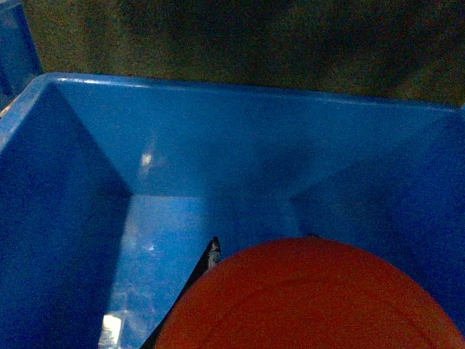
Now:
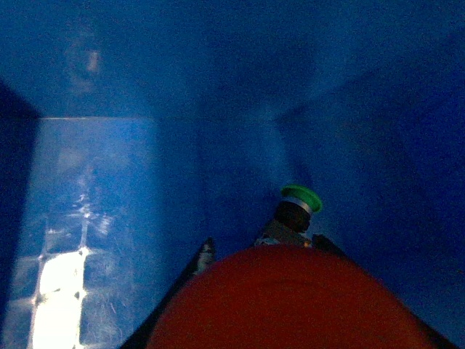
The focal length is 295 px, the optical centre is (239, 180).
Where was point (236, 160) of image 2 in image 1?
[260, 226]
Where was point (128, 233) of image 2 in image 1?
[185, 272]
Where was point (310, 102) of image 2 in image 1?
[314, 187]
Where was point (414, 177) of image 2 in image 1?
[403, 243]
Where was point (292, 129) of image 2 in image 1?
[302, 205]
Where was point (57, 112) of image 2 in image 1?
[142, 193]
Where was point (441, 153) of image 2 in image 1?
[418, 223]
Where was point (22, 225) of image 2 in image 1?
[117, 263]
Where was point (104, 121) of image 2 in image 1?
[171, 199]
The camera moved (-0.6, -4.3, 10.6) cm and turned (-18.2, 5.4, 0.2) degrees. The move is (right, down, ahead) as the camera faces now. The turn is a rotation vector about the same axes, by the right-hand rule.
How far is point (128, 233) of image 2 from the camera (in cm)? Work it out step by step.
Match in image 1: (185, 272)
Lens distortion: small
Without the rotation = (185, 272) rotated by (18.2, -5.4, -0.2) degrees = (159, 177)
Disparity in y = 177 - 233 = -56 px
Pixels from centre = 177 - 180 = -3 px
Depth = (focal length * move down - pixels from centre * move ahead) / disparity = (295 * (-4.3) - (-3) * 10.6) / (-56) = (-1268.5 - (-31.8)) / (-56) = -1236.7 / (-56) = 22.1 cm
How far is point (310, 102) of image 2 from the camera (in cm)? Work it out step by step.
Match in image 1: (314, 187)
Lens distortion: small
Without the rotation = (314, 187) rotated by (18.2, -5.4, -0.2) degrees = (287, 91)
Disparity in x = 287 - 310 = -23 px
Pixels from centre = 287 - 239 = 48 px
Depth = (focal length * move right - pixels from centre * move ahead) / disparity = (295 * (-0.6) - 48 * 10.6) / (-23) = (-177 - 508.8) / (-23) = -685.8 / (-23) = 29.8 cm
